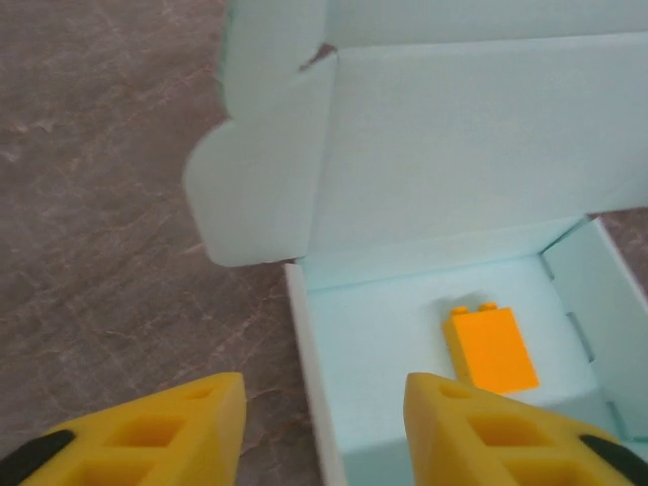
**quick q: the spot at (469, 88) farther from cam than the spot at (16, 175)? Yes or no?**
no

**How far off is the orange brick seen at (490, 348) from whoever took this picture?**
That's 190mm.

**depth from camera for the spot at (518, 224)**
178mm, roughly.

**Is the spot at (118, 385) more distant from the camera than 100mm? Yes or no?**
yes

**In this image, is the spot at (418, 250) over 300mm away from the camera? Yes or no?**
no

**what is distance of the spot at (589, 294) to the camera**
About 202mm from the camera.

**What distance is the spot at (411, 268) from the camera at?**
Looks like 204mm.

